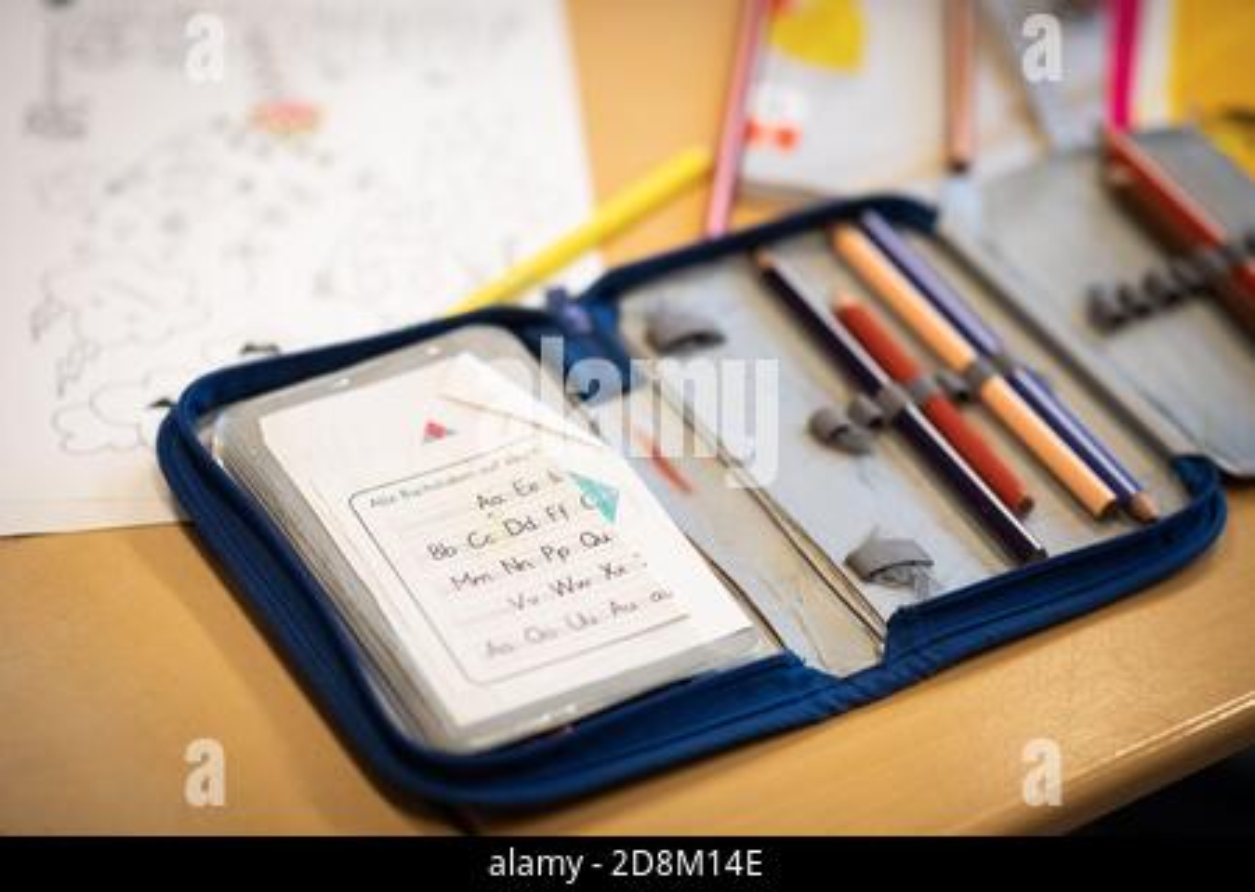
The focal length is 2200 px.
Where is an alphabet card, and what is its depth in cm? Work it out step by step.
Pixel: (506, 544)
Edges: (294, 405), (690, 673)
Span in the image = √((690 − 294)² + (673 − 405)²) = 478 px
True span ≈ 15.1 cm
Depth = focal length × true span ÷ span in the image = 2200 × 15.1 ÷ 478 = 69.5 cm
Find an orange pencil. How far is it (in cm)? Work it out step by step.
Pixel: (963, 360)
Edges: (835, 229), (1108, 511)
Span in the image = √((1108 − 835)² + (511 − 229)²) = 392 px
True span ≈ 13.7 cm
Depth = focal length × true span ÷ span in the image = 2200 × 13.7 ÷ 392 = 76.9 cm
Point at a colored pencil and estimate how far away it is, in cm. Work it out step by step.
Pixel: (1016, 372)
Edges: (863, 216), (1155, 517)
Span in the image = √((1155 − 863)² + (517 − 216)²) = 419 px
True span ≈ 14.7 cm
Depth = focal length × true span ÷ span in the image = 2200 × 14.7 ÷ 419 = 77.2 cm
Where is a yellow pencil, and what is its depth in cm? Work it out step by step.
Pixel: (598, 227)
Edges: (450, 310), (709, 154)
Span in the image = √((709 − 450)² + (310 − 154)²) = 302 px
True span ≈ 11.7 cm
Depth = focal length × true span ÷ span in the image = 2200 × 11.7 ÷ 302 = 85.2 cm
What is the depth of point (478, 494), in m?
0.71
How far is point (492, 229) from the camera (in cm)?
84.4
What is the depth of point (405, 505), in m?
0.70
